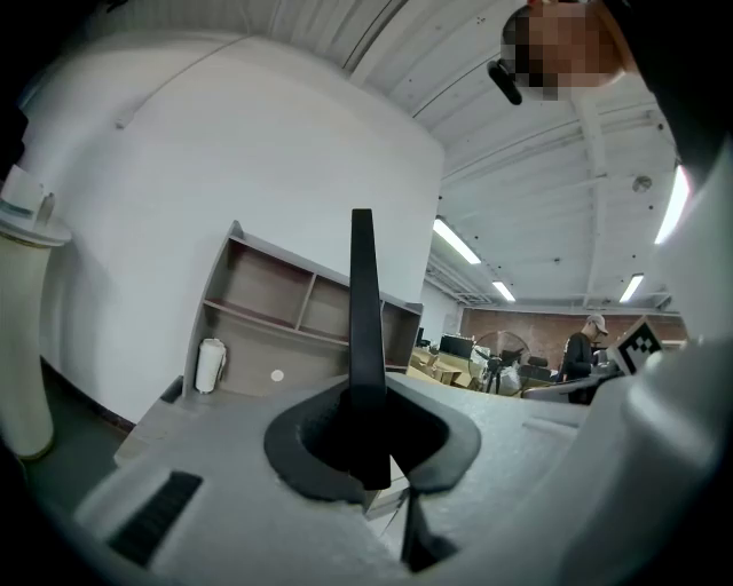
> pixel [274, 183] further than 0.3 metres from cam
yes
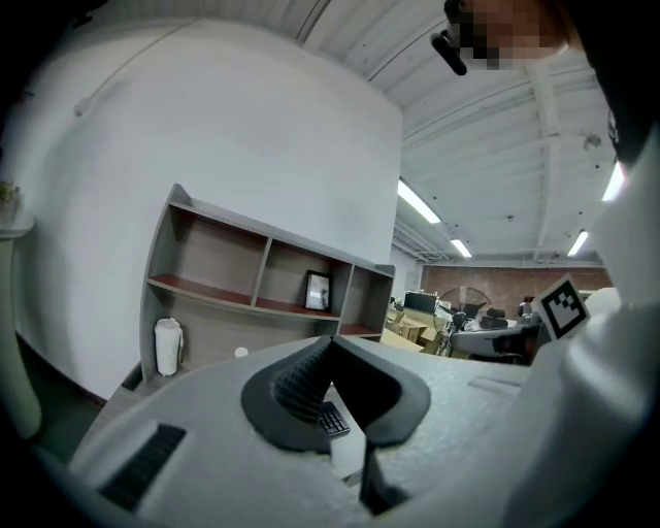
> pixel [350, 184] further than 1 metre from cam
no
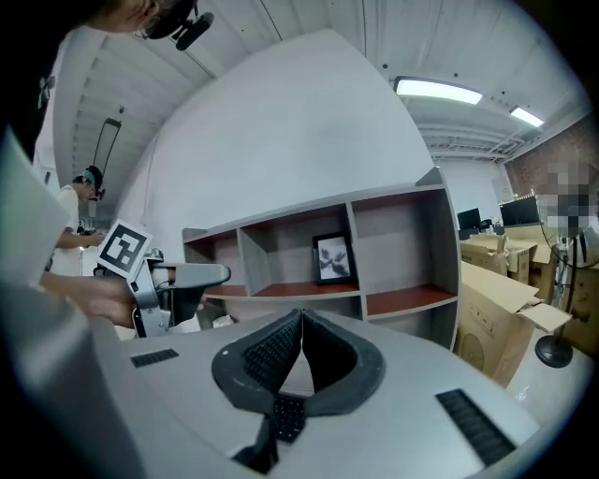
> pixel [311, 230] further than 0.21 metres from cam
yes
